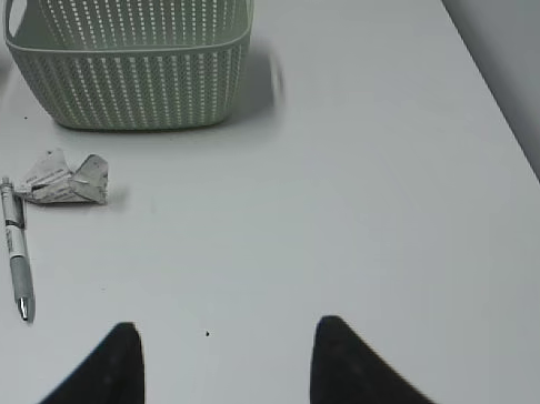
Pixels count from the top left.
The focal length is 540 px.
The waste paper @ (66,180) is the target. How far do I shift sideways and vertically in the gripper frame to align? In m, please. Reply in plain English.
To line the gripper up with the waste paper @ (66,180) in its own frame, it should move 0.127m to the left and 0.062m down.
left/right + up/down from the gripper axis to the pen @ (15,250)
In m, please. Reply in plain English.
In gripper coordinates, pointing the fingers straight at the pen @ (15,250) calls for a shift of 0.158m to the left and 0.103m down.
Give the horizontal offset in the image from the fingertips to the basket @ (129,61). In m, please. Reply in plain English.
The side-to-side move that centers the gripper on the basket @ (129,61) is 0.072m to the left.
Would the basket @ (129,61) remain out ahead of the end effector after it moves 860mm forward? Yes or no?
no
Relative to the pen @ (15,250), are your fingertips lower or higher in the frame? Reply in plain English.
The fingertips are lower in the frame.
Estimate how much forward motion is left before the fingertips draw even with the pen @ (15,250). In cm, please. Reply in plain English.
The approach-axis offset between the TCP and the pen @ (15,250) is 28.4cm.
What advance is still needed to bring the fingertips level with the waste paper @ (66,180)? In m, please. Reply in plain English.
Moving straight along its axis, the tool tip reaches the level of the waste paper @ (66,180) after 0.331m.
